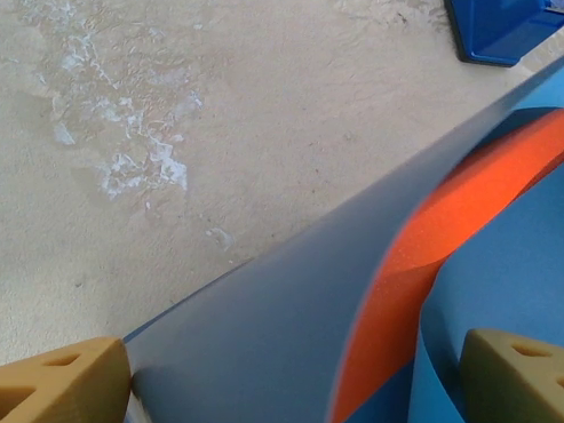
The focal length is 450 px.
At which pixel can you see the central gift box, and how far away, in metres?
(418, 252), 0.099 metres

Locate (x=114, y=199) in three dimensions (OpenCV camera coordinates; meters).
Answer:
(-0.081, -0.006, 0.217)

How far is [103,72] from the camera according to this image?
0.23 metres

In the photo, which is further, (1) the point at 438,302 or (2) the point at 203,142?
(2) the point at 203,142

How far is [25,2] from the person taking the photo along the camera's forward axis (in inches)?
8.59

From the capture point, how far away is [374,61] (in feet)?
1.01

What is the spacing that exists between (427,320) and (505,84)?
0.34 meters

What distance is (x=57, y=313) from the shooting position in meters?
0.20

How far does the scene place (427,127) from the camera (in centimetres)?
31.5

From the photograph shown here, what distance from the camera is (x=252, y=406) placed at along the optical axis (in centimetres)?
7.7

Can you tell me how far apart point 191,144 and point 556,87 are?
0.561 feet

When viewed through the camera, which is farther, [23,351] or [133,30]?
[133,30]

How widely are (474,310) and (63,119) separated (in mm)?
200

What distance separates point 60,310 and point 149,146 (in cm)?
8.8

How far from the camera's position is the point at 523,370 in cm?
7.3

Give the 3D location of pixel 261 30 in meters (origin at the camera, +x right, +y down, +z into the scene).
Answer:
(-0.013, -0.113, 0.274)

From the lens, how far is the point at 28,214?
200mm

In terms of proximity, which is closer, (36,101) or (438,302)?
(438,302)
